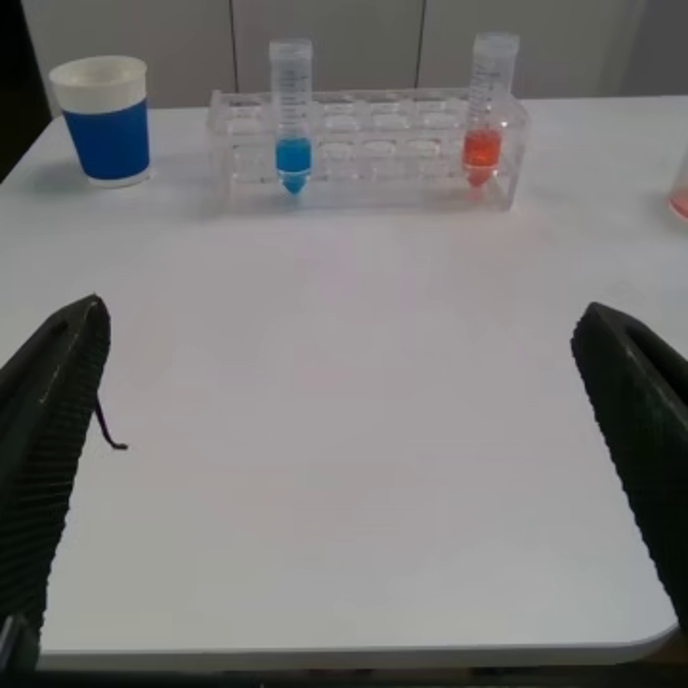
To grab the cup from the side while staying clear of the blue-pigment test tube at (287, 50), approach from its left or right side, camera's view?
left
If this photo were cut into a left photo and a right photo, which one, left or right, would the cup mostly be missing from?
right
